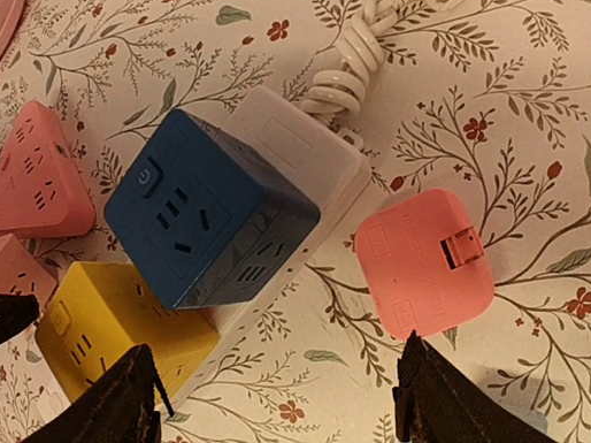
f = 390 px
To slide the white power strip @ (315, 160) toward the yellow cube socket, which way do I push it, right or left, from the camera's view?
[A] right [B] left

B

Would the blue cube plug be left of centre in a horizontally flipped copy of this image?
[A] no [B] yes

A

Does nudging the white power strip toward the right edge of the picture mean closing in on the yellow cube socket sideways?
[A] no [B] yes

A

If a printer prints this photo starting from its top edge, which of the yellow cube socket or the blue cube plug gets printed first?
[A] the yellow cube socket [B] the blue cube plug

B

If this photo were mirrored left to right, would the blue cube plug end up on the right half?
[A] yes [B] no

A

